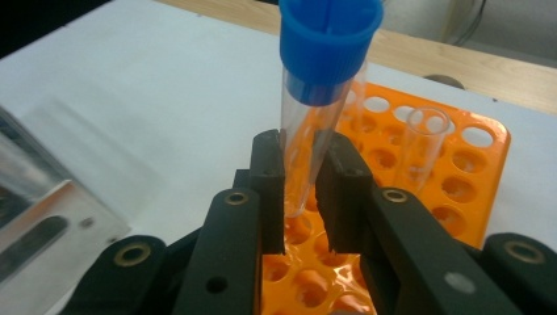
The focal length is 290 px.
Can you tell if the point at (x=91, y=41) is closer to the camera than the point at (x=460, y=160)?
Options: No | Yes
No
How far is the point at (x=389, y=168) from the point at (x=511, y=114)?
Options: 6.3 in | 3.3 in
6.3 in
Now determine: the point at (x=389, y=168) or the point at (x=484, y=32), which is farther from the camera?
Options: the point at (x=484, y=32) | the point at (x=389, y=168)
the point at (x=484, y=32)
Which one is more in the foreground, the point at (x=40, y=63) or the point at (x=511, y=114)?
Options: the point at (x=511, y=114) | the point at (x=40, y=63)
the point at (x=511, y=114)
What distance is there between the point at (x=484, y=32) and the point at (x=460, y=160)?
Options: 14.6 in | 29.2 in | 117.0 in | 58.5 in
58.5 in
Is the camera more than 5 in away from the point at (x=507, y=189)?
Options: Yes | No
Yes
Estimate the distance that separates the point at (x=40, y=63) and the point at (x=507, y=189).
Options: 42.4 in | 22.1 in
22.1 in
